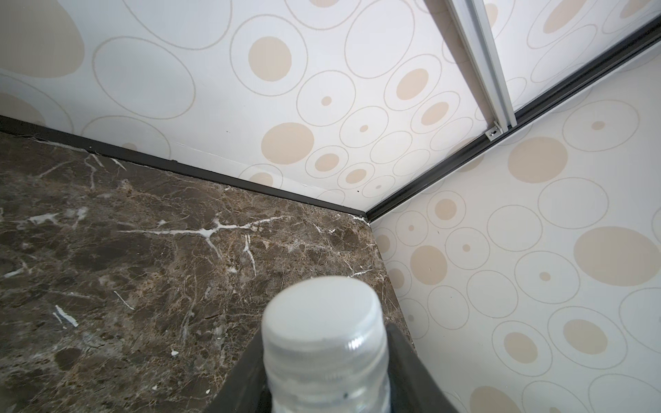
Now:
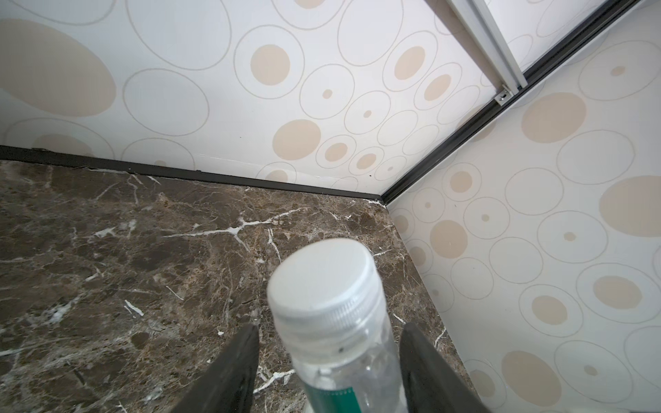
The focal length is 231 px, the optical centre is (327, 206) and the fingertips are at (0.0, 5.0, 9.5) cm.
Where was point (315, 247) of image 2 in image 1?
[321, 280]
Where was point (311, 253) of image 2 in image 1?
[315, 285]
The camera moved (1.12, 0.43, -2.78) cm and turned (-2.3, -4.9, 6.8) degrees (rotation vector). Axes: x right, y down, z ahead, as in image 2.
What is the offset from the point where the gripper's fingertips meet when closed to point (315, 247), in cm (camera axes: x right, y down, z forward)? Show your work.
Same point in image 1: (321, 280)
Lens distortion: small
With the camera's turn undone = (321, 280) rotated by (2.3, 4.9, -6.8) degrees = (349, 269)
Parallax in x = 349 − 315 = 34 px
Pixels from centre = 349 − 327 = 22 px
Depth = (focal length × move right − pixels from centre × move ahead) / parallax = (231 × 1.12 − 22 × (-2.78)) / 34 = (258.72 − (-61.16)) / 34 = 319.88 / 34 = 9.4 cm
Right of the camera = (x − centre x) × depth / focal length = (315 − 327) × 9.4 / 231 = -0.5 cm
Down from the camera = (y − centre y) × depth / focal length = (247 − 206) × 9.4 / 231 = 1.7 cm
Offset = (right, down, depth) − fingertips = (-0.5, 1.7, 9.4) − (0.0, 5.0, 9.5) = (-0.5, -3.3, -0.1) cm
Would the fingertips close on that exact spot? no
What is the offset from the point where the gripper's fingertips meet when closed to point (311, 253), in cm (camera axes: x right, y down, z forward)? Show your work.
Same point in image 1: (315, 285)
Lens distortion: small
With the camera's turn undone = (315, 285) rotated by (2.3, 4.9, -6.8) degrees = (344, 275)
Parallax in x = 344 − 311 = 33 px
Pixels from centre = 344 − 327 = 17 px
Depth = (focal length × move right − pixels from centre × move ahead) / parallax = (231 × 1.12 − 17 × (-2.78)) / 33 = (258.72 − (-47.26)) / 33 = 305.98 / 33 = 9.3 cm
Right of the camera = (x − centre x) × depth / focal length = (311 − 327) × 9.3 / 231 = -0.6 cm
Down from the camera = (y − centre y) × depth / focal length = (253 − 206) × 9.3 / 231 = 1.9 cm
Offset = (right, down, depth) − fingertips = (-0.6, 1.9, 9.3) − (0.0, 5.0, 9.5) = (-0.6, -3.1, -0.2) cm
Would the fingertips close on that exact spot? no
